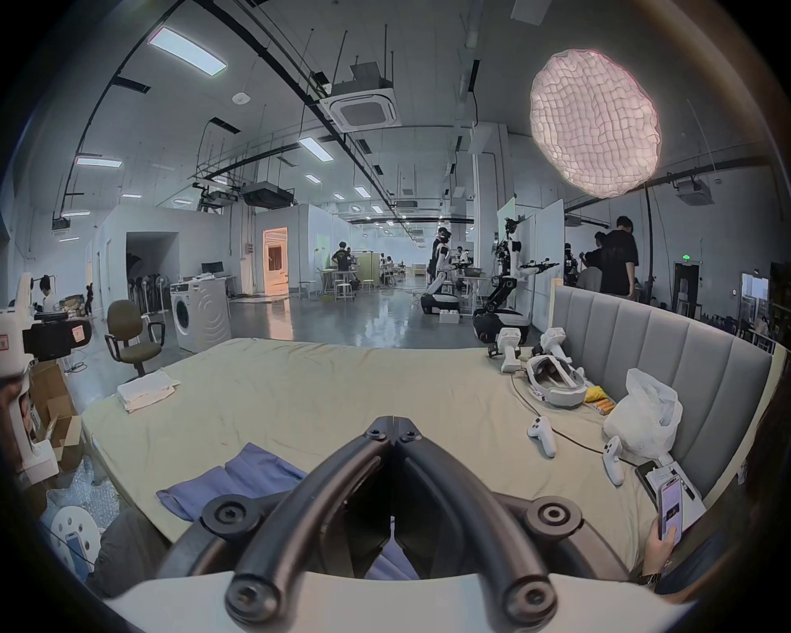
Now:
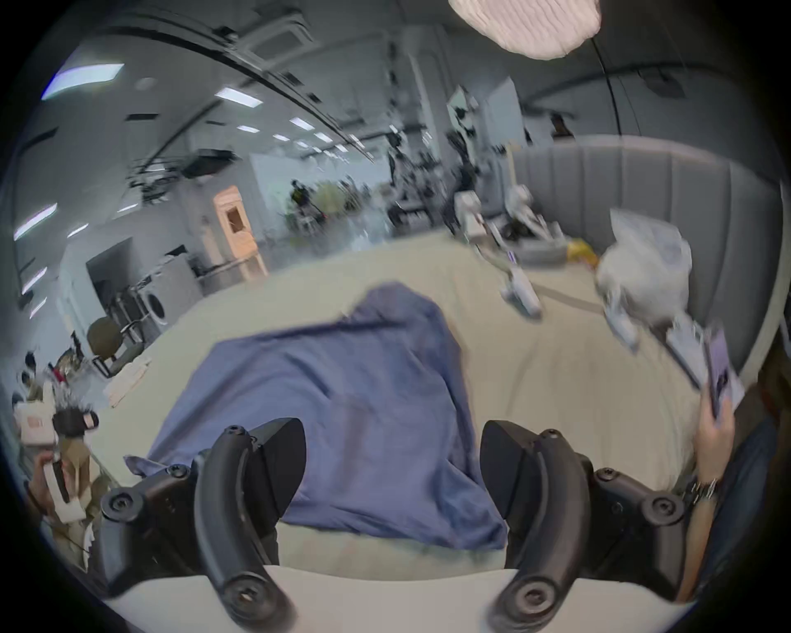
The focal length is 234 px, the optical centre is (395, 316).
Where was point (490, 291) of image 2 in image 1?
[519, 429]
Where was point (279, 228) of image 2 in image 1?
[315, 283]
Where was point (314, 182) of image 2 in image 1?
[358, 249]
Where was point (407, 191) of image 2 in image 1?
[443, 284]
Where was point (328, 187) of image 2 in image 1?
[369, 257]
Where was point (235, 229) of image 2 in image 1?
[272, 266]
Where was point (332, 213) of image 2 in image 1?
[367, 282]
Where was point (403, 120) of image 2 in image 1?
[453, 211]
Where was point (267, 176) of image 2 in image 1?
[317, 228]
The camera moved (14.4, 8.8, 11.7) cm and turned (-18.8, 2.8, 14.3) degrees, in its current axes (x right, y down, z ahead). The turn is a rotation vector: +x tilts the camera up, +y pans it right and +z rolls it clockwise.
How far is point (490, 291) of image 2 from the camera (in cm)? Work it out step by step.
In image 1: (519, 429)
Lens distortion: too large to triangulate
Depth by eye ≈ 50.2 cm
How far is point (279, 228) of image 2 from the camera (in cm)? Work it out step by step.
In image 1: (315, 283)
Lens distortion: too large to triangulate
Depth by eye ≈ 611.9 cm
